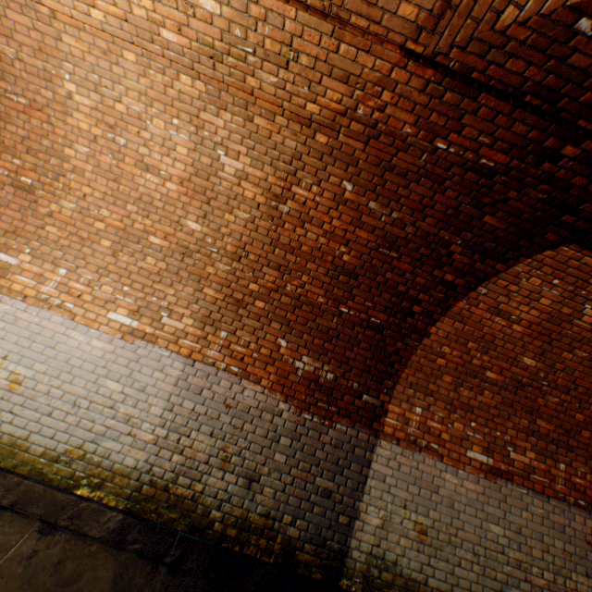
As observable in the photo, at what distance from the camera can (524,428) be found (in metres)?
4.16

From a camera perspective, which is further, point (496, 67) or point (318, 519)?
point (318, 519)

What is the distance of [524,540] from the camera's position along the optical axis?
3.72m

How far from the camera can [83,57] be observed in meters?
3.24

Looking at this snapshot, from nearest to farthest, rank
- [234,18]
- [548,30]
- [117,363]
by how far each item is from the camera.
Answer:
[548,30] < [234,18] < [117,363]

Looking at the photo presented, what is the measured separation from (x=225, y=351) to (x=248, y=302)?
710 mm

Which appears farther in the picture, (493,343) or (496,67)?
(493,343)

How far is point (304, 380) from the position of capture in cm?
388

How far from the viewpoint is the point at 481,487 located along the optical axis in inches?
151

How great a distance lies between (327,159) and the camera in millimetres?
3359

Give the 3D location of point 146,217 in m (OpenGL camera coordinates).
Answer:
(-1.99, 1.04, -3.94)

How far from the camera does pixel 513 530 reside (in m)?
3.74

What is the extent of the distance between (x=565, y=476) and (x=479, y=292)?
2841 mm

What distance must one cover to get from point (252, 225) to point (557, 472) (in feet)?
17.6

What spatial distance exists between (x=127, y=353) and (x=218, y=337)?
3.60 ft

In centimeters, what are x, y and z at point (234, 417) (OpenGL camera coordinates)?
(-75, -148, -360)

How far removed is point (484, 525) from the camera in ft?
12.1

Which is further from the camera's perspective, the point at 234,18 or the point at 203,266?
the point at 203,266

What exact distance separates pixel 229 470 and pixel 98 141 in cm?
431

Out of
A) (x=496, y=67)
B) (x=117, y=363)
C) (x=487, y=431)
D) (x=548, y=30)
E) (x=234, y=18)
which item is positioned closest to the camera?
(x=548, y=30)

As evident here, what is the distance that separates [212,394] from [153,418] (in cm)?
69

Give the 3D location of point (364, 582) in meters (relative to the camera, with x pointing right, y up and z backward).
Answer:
(0.76, -3.16, -3.26)

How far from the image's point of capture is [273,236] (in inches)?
155
